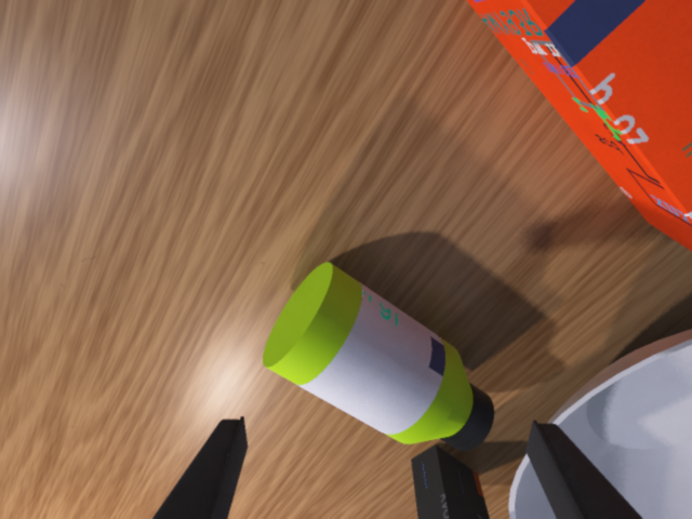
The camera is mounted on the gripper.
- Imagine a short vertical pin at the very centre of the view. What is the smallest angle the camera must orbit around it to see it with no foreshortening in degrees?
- 61°
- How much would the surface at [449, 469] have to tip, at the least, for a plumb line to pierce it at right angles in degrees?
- 90°
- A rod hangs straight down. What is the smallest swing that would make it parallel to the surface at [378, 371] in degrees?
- 61°
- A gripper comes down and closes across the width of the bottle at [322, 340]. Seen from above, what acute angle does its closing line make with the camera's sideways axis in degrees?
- 55°
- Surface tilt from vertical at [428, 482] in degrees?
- 0°
